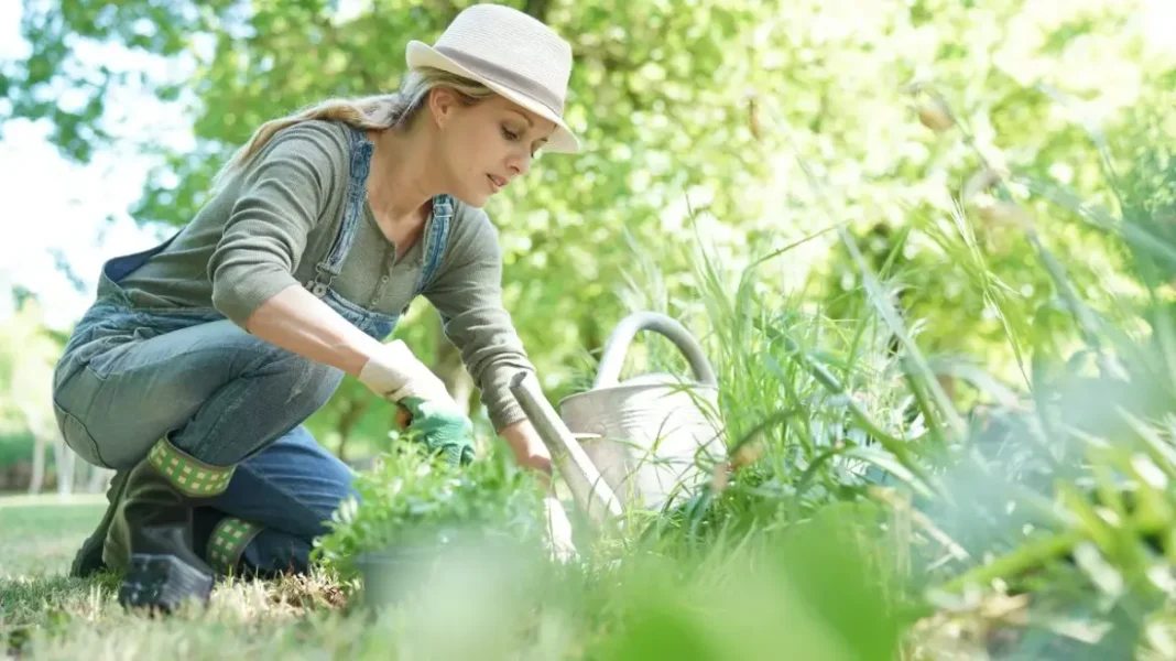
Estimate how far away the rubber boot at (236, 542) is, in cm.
243.4
